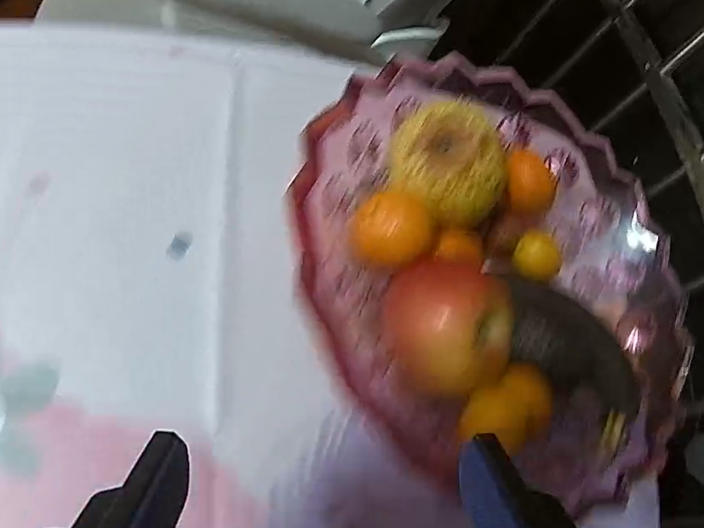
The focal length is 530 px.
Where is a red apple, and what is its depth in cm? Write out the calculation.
Pixel: (446, 315)
Opposite edges: (447, 261), (447, 394)
Apparent span = 394 − 261 = 133 px
Real span ≈ 6.1 cm
Depth = focal length × real span ÷ apparent span = 530 × 6.1 ÷ 133 = 24.3 cm
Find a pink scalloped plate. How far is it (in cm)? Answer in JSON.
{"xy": [616, 269], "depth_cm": 33.0}
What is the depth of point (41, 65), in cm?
28.7
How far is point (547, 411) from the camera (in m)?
0.245
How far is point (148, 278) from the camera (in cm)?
26.7
